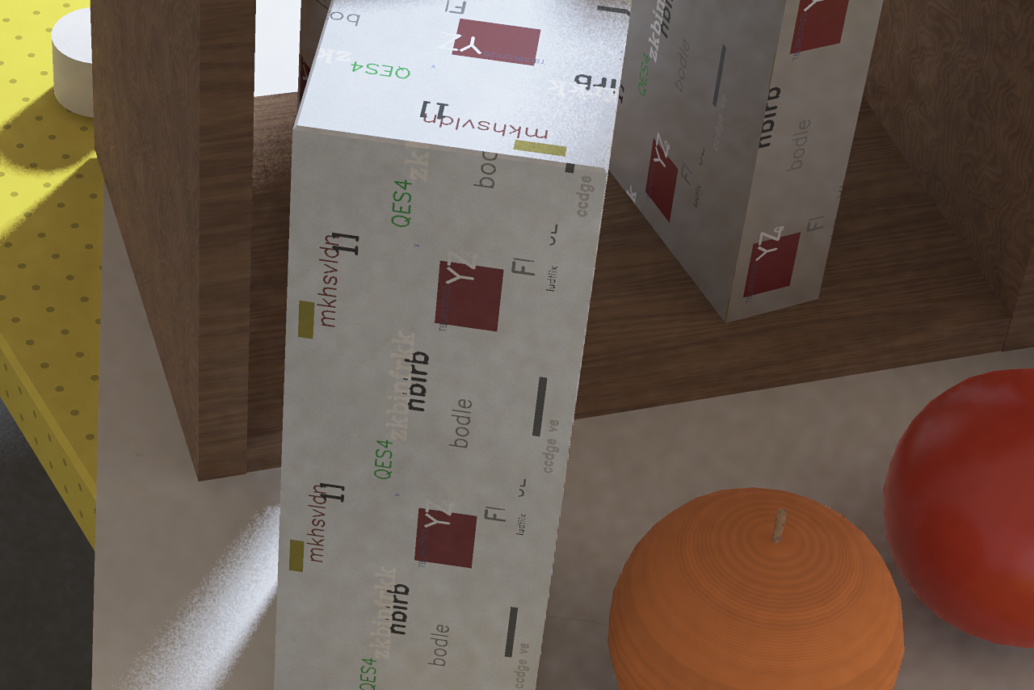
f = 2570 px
shallower of point column 405, row 511 and point column 941, row 379: point column 405, row 511
depth margin point column 834, row 54 over point column 596, row 239 (meters): 0.174
point column 417, row 680 observed depth (meters): 0.685
estimated depth of point column 189, row 313 (meters): 0.732
Euclidean distance point column 834, row 54 to point column 237, row 523 (meters): 0.222
sensor-to-point column 237, row 523 distance (meters): 0.749
